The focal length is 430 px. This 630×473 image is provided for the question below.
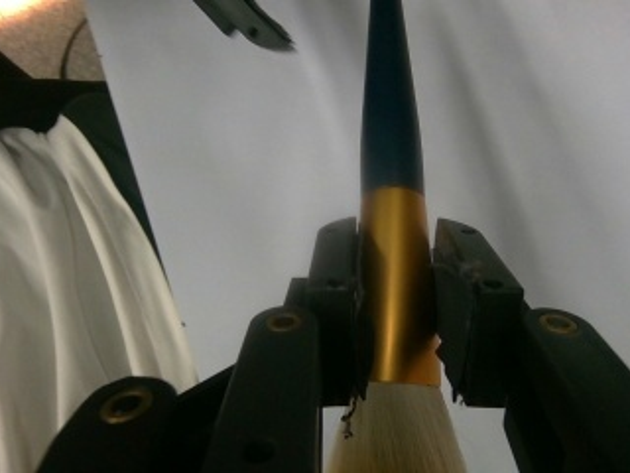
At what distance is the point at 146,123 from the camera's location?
30.2cm

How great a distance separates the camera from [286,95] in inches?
10.99

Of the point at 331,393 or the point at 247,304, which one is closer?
the point at 331,393

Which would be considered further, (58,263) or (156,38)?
(156,38)

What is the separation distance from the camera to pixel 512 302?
0.234 ft

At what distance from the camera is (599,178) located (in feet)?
0.75

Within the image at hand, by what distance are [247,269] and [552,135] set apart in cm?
20.1

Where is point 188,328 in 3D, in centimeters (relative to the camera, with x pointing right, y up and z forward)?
(-8.0, -5.9, 28.2)

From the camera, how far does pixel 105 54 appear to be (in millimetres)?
314

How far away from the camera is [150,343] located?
0.953ft

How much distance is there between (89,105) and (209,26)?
0.12m

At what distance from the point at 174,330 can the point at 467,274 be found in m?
0.25

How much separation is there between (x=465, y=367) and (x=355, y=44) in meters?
0.24

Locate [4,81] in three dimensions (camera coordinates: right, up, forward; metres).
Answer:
(-0.253, 0.127, 0.374)

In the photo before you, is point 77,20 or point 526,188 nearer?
point 526,188

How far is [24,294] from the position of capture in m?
0.27

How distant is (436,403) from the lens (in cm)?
8.1

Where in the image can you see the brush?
(390, 148)
